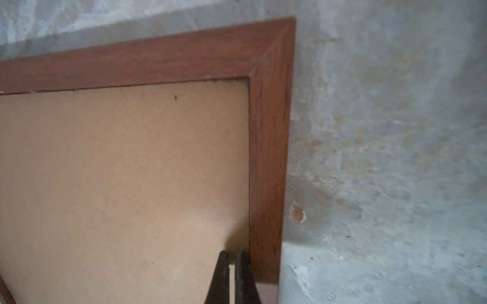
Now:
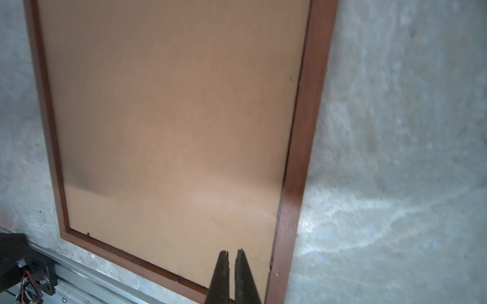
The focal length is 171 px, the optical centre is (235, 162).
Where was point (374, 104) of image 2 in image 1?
out of view
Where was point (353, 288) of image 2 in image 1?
out of view
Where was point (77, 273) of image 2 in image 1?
out of view
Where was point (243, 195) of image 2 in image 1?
out of view
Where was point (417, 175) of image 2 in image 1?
out of view
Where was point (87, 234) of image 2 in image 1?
out of view
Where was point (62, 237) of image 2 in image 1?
out of view
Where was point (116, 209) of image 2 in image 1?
out of view
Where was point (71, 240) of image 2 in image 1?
out of view
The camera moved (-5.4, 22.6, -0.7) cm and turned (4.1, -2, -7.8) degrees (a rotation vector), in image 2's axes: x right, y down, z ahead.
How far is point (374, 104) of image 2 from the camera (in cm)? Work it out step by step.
Match in image 1: out of view, so can't triangulate
Depth by eye ≈ 12.0 cm
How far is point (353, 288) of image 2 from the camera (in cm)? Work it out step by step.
Match in image 1: out of view, so can't triangulate
Depth by eye ≈ 14.6 cm
